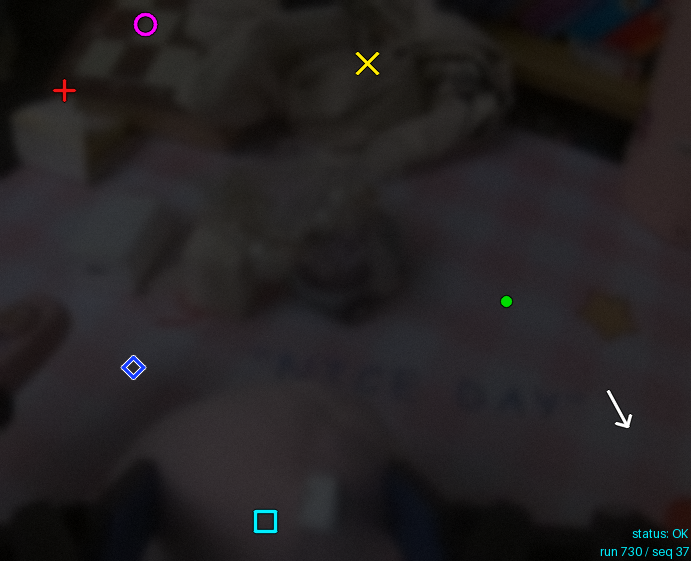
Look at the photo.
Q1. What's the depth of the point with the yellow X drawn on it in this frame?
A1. approx. 381 millimetres

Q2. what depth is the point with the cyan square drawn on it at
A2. approx. 117 millimetres

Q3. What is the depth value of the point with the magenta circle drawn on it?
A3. approx. 401 millimetres

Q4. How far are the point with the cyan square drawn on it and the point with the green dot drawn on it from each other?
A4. approx. 232 millimetres

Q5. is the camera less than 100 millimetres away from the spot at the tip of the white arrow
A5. no

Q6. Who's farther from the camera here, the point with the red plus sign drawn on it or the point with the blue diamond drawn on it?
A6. the point with the red plus sign drawn on it

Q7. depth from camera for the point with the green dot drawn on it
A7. approx. 322 millimetres

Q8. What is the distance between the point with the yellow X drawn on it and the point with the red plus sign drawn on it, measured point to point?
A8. approx. 212 millimetres

